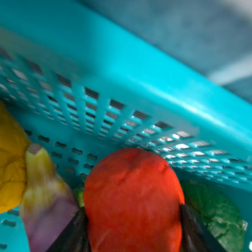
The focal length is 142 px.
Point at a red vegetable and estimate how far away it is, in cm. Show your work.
Pixel: (132, 185)
Opposite edges: (83, 199), (184, 199)
Size in the image = 184 - 83 = 101 px
Physical size ≈ 6.0 cm
Distance = focal length * physical size / size in the image = 142 * 6.0 / 101 = 8.4 cm
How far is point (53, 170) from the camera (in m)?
0.089
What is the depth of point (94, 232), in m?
0.074
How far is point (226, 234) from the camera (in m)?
0.089
